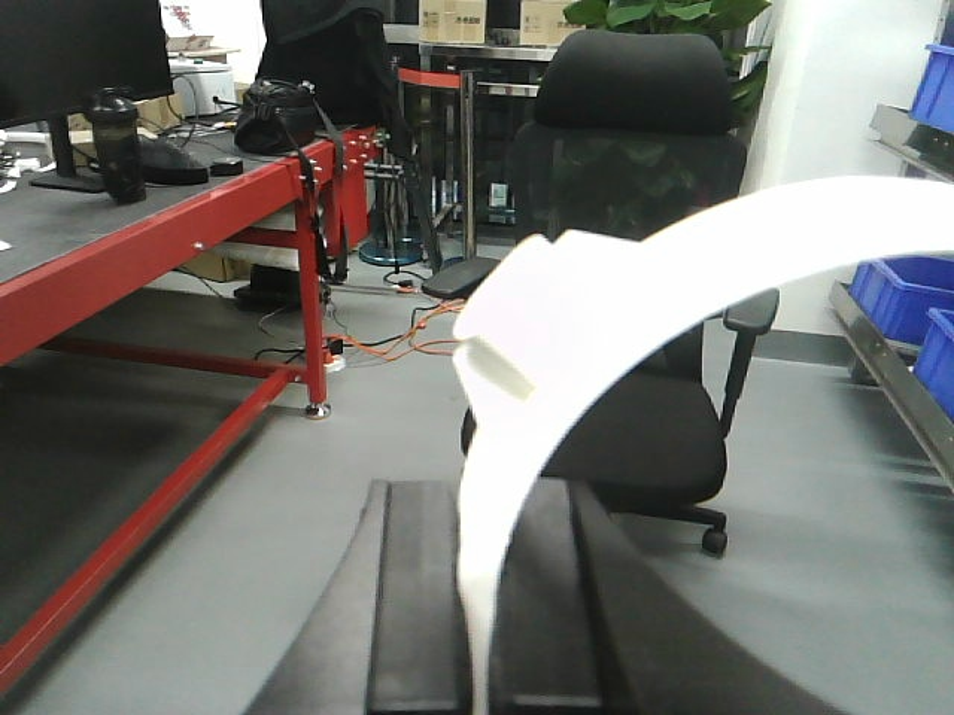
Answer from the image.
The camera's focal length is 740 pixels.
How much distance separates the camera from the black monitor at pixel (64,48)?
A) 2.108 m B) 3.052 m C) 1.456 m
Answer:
C
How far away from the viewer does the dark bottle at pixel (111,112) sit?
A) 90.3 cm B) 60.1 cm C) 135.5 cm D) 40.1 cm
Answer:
C
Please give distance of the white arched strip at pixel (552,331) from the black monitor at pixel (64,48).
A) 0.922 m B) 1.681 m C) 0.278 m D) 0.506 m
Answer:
B
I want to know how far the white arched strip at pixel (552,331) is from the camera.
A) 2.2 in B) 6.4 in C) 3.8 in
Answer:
C
